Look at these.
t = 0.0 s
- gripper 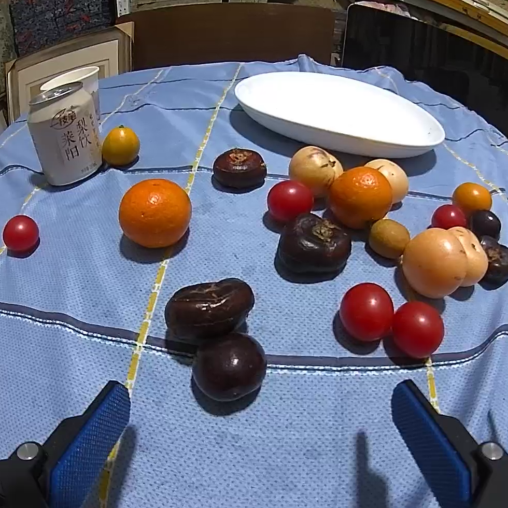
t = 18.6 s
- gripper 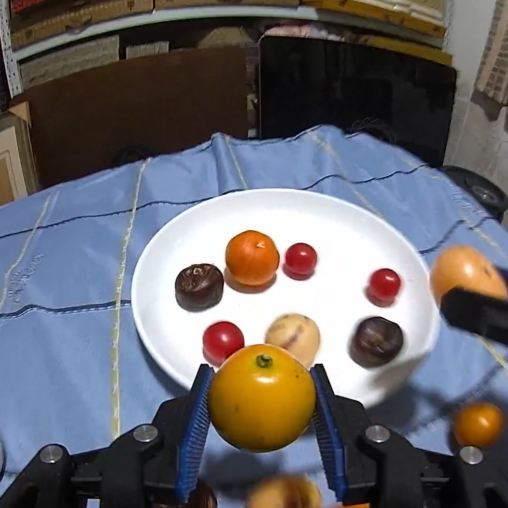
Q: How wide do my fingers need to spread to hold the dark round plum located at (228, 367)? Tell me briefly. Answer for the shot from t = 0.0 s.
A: Looks like 3.3 centimeters.
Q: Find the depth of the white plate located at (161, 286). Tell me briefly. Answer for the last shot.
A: The camera is 26.5 centimeters from the white plate located at (161, 286).
